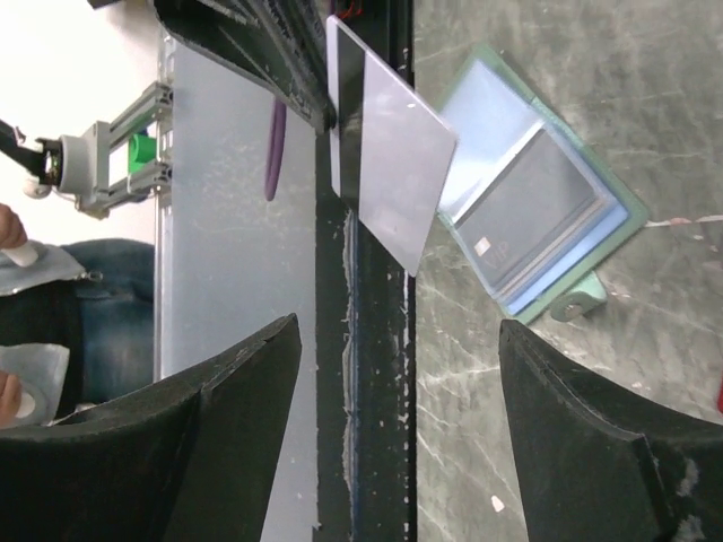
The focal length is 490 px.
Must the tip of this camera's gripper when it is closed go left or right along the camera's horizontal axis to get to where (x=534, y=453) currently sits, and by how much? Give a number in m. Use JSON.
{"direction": "right", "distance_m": 0.025}

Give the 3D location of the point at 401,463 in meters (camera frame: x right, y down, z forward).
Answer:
(0.032, 0.149, 0.378)

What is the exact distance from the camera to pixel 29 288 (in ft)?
3.26

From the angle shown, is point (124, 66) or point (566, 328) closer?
point (566, 328)

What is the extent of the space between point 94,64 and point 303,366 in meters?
2.48

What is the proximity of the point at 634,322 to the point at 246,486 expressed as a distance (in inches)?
8.59

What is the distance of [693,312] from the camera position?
223mm

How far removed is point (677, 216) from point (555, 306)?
0.08 m

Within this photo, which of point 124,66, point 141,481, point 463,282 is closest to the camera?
point 141,481

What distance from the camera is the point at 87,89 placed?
236.8cm

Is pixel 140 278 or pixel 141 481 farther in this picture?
pixel 140 278

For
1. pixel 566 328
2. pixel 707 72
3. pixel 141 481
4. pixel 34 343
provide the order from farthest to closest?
pixel 34 343 > pixel 566 328 > pixel 707 72 > pixel 141 481

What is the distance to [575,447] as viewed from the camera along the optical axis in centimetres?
7.4

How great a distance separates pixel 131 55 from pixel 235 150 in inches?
89.39

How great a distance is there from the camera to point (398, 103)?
13.4 cm

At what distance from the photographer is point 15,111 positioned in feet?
7.34

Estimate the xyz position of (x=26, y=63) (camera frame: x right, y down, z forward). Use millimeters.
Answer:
(-1442, -899, 2275)

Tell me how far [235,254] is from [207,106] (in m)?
0.23

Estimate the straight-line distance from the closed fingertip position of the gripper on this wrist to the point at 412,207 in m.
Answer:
0.04

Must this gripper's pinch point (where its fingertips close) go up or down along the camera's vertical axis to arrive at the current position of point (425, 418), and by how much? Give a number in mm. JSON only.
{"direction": "down", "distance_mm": 91}

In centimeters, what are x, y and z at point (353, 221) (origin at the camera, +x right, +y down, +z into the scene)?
(-0.6, -4.2, 42.5)

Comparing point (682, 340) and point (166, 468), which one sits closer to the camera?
point (166, 468)

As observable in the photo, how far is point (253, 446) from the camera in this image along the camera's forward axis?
0.11 metres

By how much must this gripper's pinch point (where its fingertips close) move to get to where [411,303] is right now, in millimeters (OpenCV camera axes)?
(28, 7, 227)

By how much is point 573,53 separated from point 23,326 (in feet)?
3.41

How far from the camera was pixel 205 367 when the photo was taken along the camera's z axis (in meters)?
0.11

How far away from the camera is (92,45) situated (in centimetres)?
239.5
